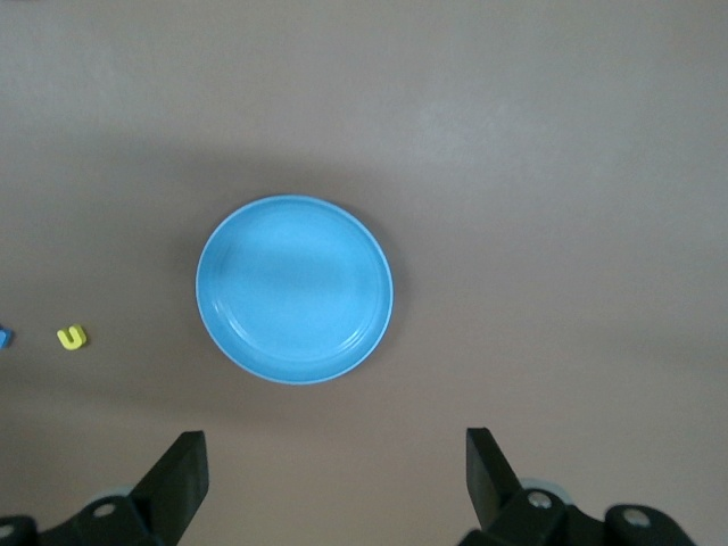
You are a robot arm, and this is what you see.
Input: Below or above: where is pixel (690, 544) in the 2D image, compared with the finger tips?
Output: below
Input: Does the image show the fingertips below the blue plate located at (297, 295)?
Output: yes
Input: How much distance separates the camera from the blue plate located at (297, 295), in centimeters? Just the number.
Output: 46.1
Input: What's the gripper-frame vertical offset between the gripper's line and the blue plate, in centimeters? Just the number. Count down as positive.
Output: -0.4
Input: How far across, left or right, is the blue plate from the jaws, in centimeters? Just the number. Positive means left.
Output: 5.8
